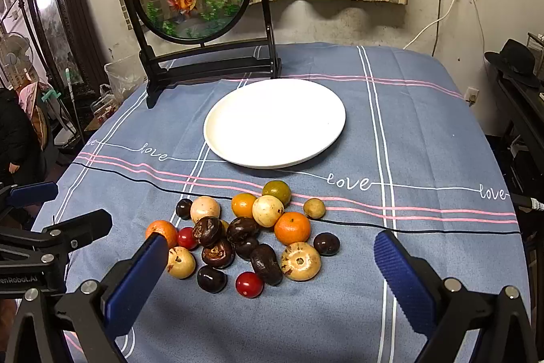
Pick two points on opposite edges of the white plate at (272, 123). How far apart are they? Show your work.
True span: about 25.4 cm
Edges: (205, 139), (344, 108)
Span in pixels = sqrt((344 - 205)^2 + (139 - 108)^2) = 142 px
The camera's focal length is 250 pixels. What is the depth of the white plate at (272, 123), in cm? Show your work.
Depth = focal length * true span / span in pixels = 250 * 25.4 / 142 = 44.7 cm
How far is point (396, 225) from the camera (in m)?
0.288
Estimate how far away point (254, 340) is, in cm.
22.0
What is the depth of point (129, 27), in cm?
111.1
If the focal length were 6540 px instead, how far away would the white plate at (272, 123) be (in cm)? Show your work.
Depth = focal length * true span / span in pixels = 6540 * 25.4 / 142 = 1169.8 cm
